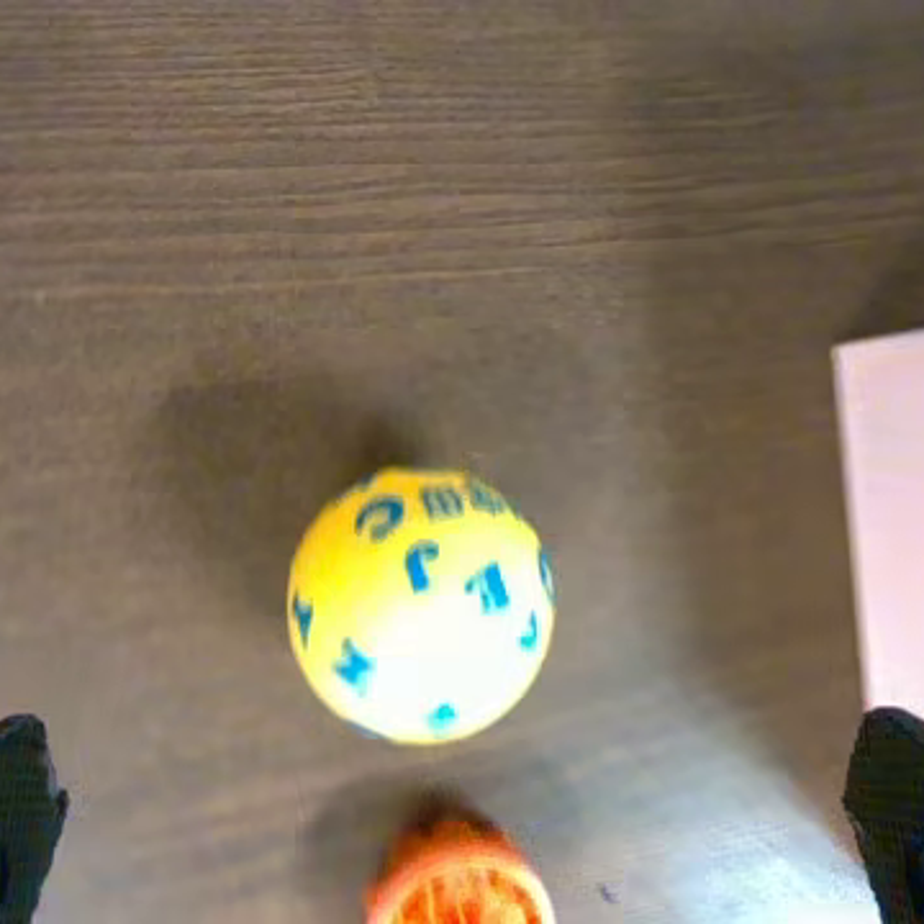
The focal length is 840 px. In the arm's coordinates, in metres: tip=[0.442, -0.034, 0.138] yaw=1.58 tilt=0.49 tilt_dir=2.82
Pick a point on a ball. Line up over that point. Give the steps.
Ball: pixel (422, 591)
Going straight down, the gripper lands at: (391, 619)
Offset right in the picture ≈ 0.007 m
Offset up in the picture ≈ 0.006 m
Picture right, in the arm's axes = (cos(yaw), sin(yaw)) = (cos(1.58), sin(1.58)) = (-0.009, 1.000)
Picture up, in the arm's axes = (-sin(yaw), cos(yaw)) = (-1.000, -0.009)
Move = offset right × picture right + offset up × picture up = 0.007 × (-0.009, 1.000) + 0.006 × (-1.000, -0.009) = (-0.006, 0.007) m
Goal = tip + move = (0.442, -0.034) + (-0.006, 0.007) = (0.436, -0.027) m
Distance to move = √((-0.006)² + 0.007²) = 0.009 m
Already lined up (within 0.02 m)? 0.009 < 0.02, so yes
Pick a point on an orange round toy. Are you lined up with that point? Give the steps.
Orange round toy: pixel (463, 881)
Going straight down, the gripper lands at: (391, 619)
Offset right in the picture ≈ 0.024 m
Offset up in the picture ≈ -0.080 m
Picture right, in the arm's axes = (cos(yaw), sin(yaw)) = (cos(1.58), sin(1.58)) = (-0.009, 1.000)
Picture up, in the arm's axes = (-sin(yaw), cos(yaw)) = (-1.000, -0.009)
Move = offset right × picture right + offset up × picture up = 0.024 × (-0.009, 1.000) + (-0.080) × (-1.000, -0.009) = (0.080, 0.025) m
Goal = tip + move = (0.442, -0.034) + (0.080, 0.025) = (0.522, -0.009) m
Distance to move = √(0.080² + 0.025²) = 0.084 m
Lined up (within 0.02 m)? 0.084 ≥ 0.02, so no
